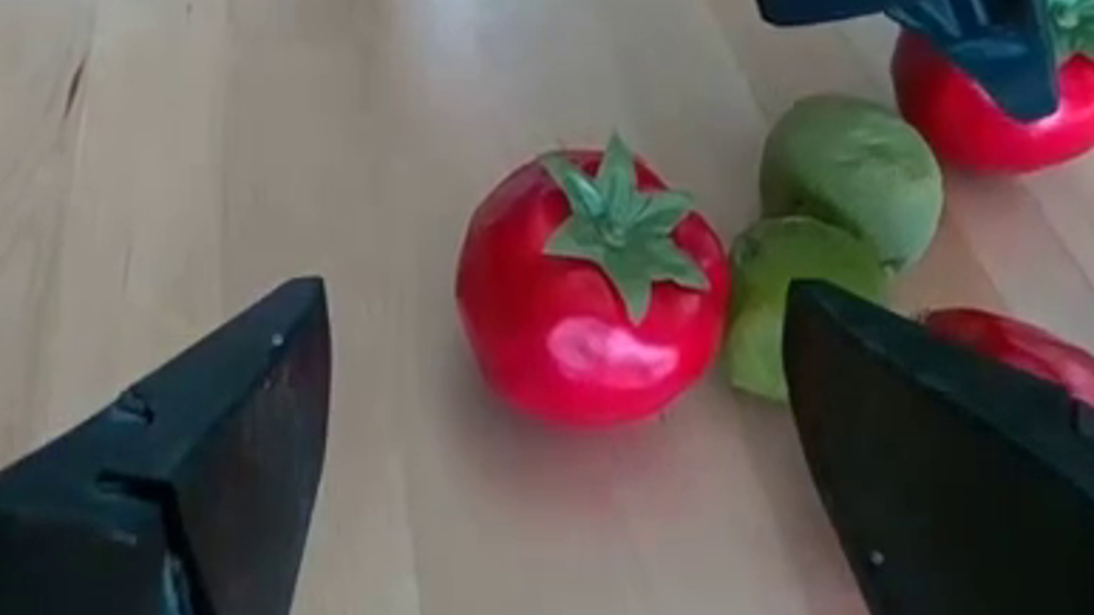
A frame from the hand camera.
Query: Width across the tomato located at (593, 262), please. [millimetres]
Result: 65
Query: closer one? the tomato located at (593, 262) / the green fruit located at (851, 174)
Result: tomato
